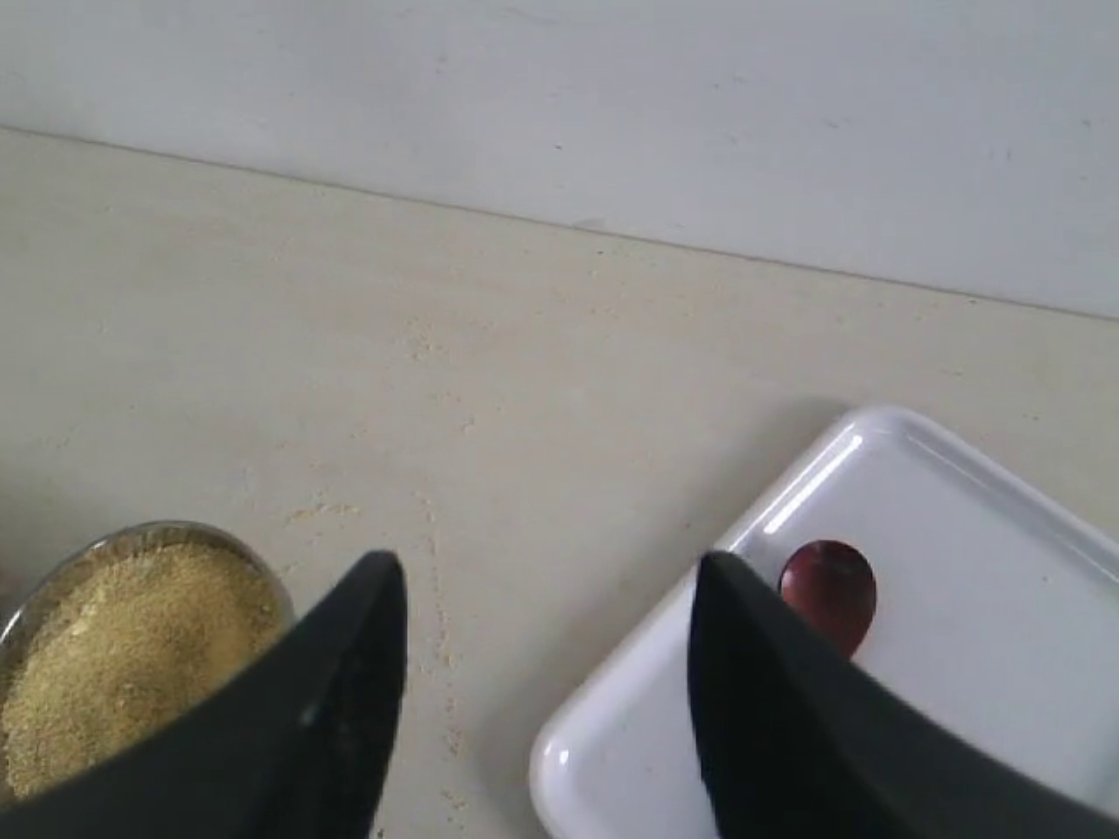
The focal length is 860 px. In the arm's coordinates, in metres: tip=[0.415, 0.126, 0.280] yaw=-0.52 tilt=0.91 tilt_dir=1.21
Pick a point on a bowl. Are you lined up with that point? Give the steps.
Bowl: pixel (126, 542)
Spot straight below the gripper: (669, 808)
Gap right in the picture ≈ -0.241 m
Gap up in the picture ≈ 0.107 m
Picture right, in the arm's axes = (cos(yaw), sin(yaw)) = (cos(-0.52), sin(-0.52)) = (0.868, -0.497)
Picture up, in the arm's axes = (-sin(yaw), cos(yaw)) = (0.497, 0.868)
Move = gap right × picture right + gap up × picture up = -0.241 × (0.868, -0.497) + 0.107 × (0.497, 0.868) = (-0.156, 0.213) m
New position = tip + move = (0.415, 0.126) + (-0.156, 0.213) = (0.259, 0.339) m
Distance to move = √((-0.156)² + 0.213²) = 0.264 m
Lined up (within 0.02 m)? 0.264 ≥ 0.02, so no
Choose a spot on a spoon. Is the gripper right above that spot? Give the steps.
Spoon: pixel (829, 586)
Spot straight below the gripper: (669, 808)
Gap right in the picture ≈ 0.078 m
Gap up in the picture ≈ 0.087 m
Picture right, in the arm's axes = (cos(yaw), sin(yaw)) = (cos(-0.52), sin(-0.52)) = (0.868, -0.497)
Picture up, in the arm's axes = (-sin(yaw), cos(yaw)) = (0.497, 0.868)
Move = gap right × picture right + gap up × picture up = 0.078 × (0.868, -0.497) + 0.087 × (0.497, 0.868) = (0.111, 0.037) m
New position = tip + move = (0.415, 0.126) + (0.111, 0.037) = (0.526, 0.163) m
Distance to move = √(0.111² + 0.037²) = 0.117 m
Lined up (within 0.02 m)? 0.117 ≥ 0.02, so no
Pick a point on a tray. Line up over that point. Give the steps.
Tray: pixel (992, 633)
Spot straight below the gripper: (669, 808)
Gap right in the picture ≈ 0.145 m
Gap up in the picture ≈ 0.069 m
Picture right, in the arm's axes = (cos(yaw), sin(yaw)) = (cos(-0.52), sin(-0.52)) = (0.868, -0.497)
Picture up, in the arm's axes = (-sin(yaw), cos(yaw)) = (0.497, 0.868)
Move = gap right × picture right + gap up × picture up = 0.145 × (0.868, -0.497) + 0.069 × (0.497, 0.868) = (0.160, -0.012) m
New position = tip + move = (0.415, 0.126) + (0.160, -0.012) = (0.575, 0.114) m
Distance to move = √(0.160² + (-0.012)²) = 0.160 m
Lined up before the move (within 0.02 m)? 0.160 ≥ 0.02, so no
